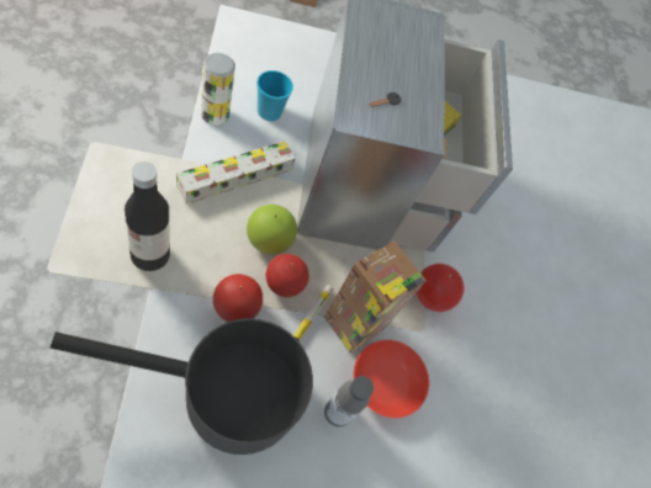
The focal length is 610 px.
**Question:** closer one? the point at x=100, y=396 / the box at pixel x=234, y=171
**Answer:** box at pixel x=234, y=171

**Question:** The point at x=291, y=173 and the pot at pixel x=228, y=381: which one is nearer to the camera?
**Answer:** pot at pixel x=228, y=381

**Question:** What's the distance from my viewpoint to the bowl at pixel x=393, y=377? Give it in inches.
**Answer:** 37.9

